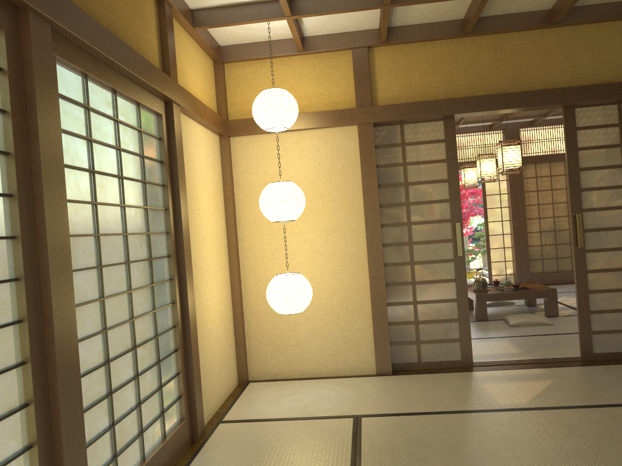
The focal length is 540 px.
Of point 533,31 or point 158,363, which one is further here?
point 533,31

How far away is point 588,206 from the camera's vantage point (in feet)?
15.5

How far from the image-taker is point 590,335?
4.74 meters

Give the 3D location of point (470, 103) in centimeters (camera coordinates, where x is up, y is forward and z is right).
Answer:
(111, 463, 137)

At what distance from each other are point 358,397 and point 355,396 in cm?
3

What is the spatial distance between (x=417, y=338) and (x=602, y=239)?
1.83 metres

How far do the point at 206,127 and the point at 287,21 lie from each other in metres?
1.04

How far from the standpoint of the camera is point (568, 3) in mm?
4172

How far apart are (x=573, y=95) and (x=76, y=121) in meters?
3.95

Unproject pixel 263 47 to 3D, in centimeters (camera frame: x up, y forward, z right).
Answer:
(165, 480, -42)

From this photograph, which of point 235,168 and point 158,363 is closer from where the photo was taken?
point 158,363

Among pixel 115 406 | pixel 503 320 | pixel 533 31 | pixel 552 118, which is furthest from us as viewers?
pixel 552 118

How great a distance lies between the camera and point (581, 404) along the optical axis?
3646 mm

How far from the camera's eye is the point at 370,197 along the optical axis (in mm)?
4742

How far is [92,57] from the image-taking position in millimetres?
2544

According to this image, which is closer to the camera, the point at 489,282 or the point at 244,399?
the point at 244,399

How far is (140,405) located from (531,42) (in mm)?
4195

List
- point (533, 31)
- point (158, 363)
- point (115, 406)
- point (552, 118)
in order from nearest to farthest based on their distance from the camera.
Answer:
1. point (115, 406)
2. point (158, 363)
3. point (533, 31)
4. point (552, 118)

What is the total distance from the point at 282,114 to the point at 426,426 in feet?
7.90

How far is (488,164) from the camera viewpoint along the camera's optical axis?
7.26 meters

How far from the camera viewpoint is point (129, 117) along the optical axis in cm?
299

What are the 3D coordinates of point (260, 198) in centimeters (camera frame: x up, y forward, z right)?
(26, 413, -39)

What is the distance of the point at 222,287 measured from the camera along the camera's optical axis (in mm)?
4553
